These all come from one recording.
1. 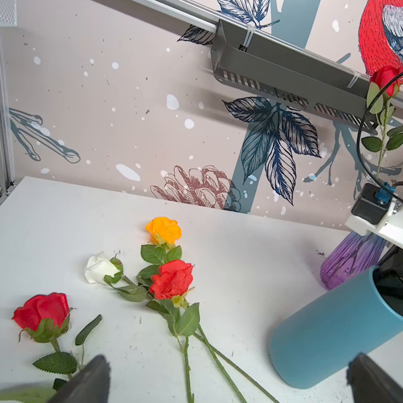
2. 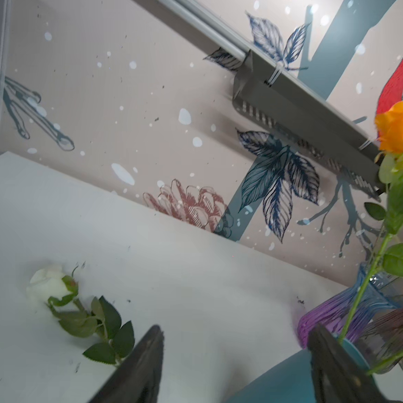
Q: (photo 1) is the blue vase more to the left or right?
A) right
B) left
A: A) right
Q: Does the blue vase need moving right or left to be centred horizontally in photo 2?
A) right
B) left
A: B) left
